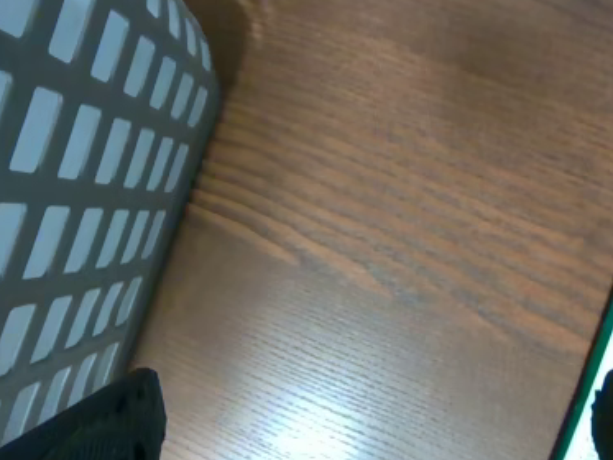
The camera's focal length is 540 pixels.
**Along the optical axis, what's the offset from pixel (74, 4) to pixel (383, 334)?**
0.142 m

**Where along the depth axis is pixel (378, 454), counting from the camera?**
0.310 m

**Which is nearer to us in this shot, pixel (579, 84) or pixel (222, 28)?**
pixel (579, 84)

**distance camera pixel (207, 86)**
0.301 m

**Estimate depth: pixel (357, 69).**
0.319 m

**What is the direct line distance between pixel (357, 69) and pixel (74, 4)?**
0.182 m

